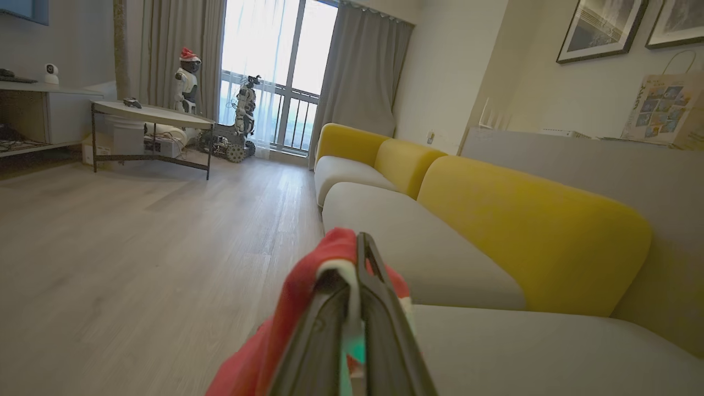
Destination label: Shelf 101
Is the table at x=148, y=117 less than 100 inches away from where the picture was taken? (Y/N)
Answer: Y.
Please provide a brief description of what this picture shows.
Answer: The picture shows a gripper holding a red and white cloth item in a living room with a yellow and light grey sofa, a table, and robots standing near a curtained window.
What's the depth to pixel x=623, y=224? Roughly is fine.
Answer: 31 inches.
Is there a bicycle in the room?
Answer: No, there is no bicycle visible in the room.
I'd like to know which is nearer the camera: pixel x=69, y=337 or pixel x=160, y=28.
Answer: Pixel x=69, y=337.
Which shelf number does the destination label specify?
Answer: The destination label specifies Shelf 101.
